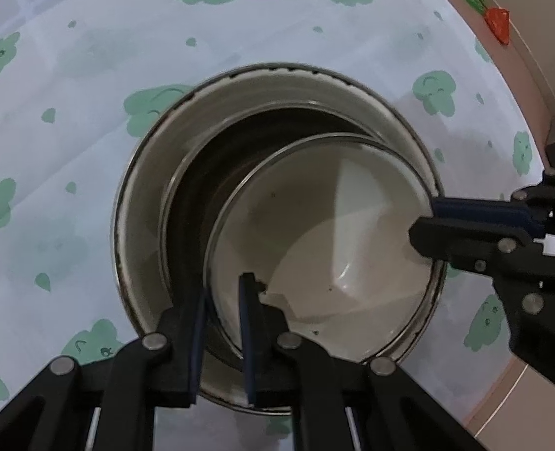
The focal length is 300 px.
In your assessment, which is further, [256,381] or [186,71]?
[186,71]

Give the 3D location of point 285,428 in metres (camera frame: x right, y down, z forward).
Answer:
(0.013, 0.145, 0.182)

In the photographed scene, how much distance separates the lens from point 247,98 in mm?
126

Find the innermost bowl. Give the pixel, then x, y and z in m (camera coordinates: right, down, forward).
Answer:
[331, 235], at (0.029, 0.005, 0.159)

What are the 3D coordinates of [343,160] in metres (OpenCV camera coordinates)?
(0.030, -0.028, 0.129)

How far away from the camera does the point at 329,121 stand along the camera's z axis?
0.139m

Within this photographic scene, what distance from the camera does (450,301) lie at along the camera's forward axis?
8.67 inches

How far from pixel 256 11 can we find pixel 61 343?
27.9 cm

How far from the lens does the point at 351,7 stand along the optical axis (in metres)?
0.212

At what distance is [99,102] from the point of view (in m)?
0.160

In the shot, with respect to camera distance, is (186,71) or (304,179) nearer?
(304,179)

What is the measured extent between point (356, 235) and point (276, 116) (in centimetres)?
7.3

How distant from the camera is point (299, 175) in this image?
0.136 meters

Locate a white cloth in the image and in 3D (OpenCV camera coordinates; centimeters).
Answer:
(84, 66), at (-13.1, -11.1, 15.7)

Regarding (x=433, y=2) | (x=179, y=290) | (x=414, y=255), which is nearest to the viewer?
(x=179, y=290)

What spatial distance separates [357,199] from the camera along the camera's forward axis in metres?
0.146

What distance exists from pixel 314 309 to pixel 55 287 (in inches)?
6.26

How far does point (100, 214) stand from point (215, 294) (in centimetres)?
10.0

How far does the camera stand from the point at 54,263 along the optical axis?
0.150 m
